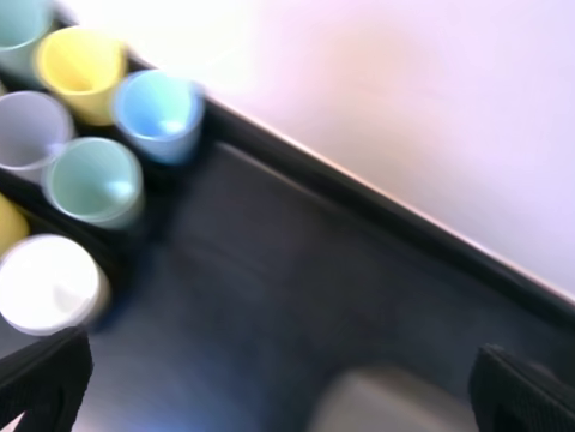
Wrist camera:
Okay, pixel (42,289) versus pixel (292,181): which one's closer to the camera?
Pixel (42,289)
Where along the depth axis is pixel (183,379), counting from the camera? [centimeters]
About 37.4 cm
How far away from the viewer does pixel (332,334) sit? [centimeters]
About 40.7 cm
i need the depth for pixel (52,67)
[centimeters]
About 35.1 cm
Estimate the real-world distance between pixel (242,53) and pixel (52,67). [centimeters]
About 17.7 cm
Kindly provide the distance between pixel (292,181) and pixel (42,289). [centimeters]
About 26.0 cm
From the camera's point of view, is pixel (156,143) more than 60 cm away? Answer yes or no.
No
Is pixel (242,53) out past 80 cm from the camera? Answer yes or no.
No
